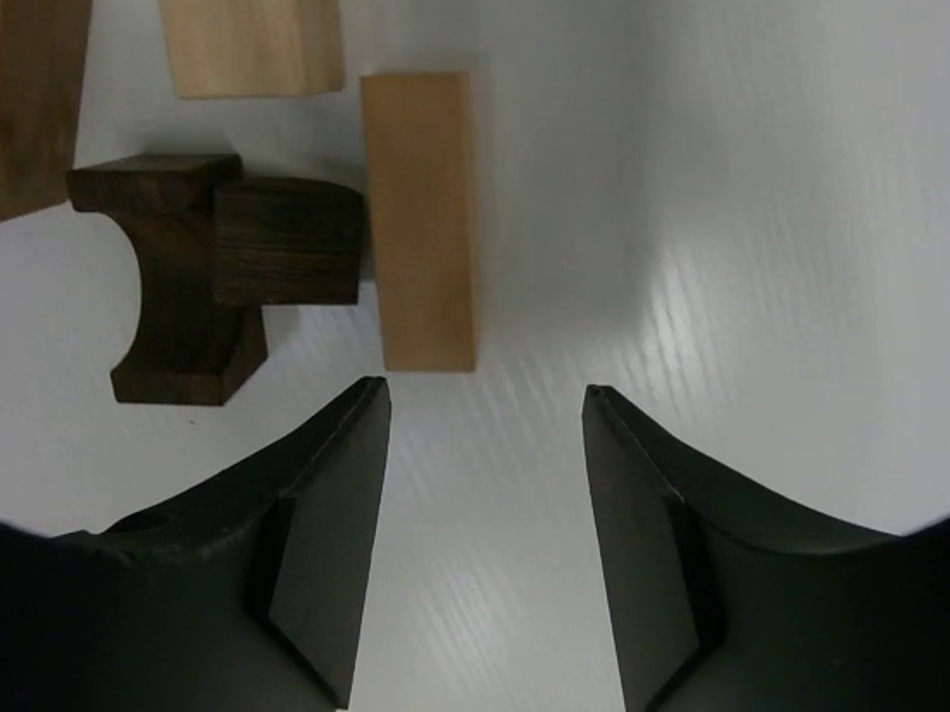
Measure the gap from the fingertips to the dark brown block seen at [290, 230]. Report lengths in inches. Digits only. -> 2.4
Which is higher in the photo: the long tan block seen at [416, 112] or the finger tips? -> the long tan block seen at [416, 112]
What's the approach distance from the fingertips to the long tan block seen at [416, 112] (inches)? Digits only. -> 2.1
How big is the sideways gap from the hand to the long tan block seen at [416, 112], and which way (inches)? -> 0.5 to the left
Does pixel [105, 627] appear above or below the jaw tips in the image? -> below
